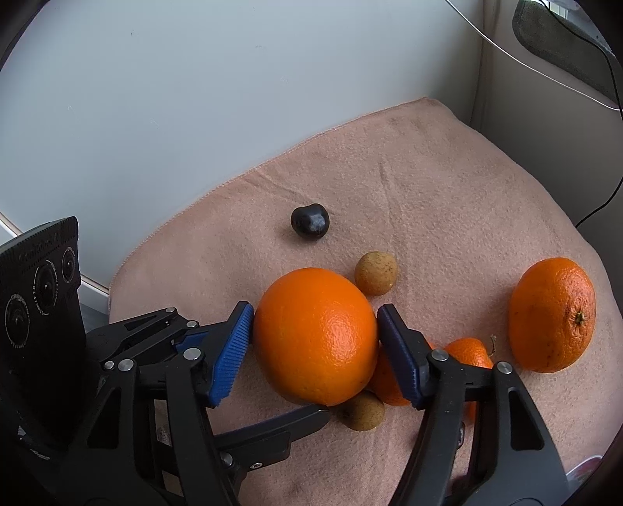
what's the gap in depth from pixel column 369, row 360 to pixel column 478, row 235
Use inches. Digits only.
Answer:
2.1
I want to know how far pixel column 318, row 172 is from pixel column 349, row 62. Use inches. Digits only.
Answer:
4.5
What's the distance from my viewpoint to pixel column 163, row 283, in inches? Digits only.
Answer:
7.4
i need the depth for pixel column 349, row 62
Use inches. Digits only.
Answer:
6.8
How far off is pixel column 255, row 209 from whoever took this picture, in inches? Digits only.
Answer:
8.1
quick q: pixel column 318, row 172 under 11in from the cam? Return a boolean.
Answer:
True
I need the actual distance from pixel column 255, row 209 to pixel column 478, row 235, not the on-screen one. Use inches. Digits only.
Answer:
7.4
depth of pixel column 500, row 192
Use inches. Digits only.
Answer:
6.4
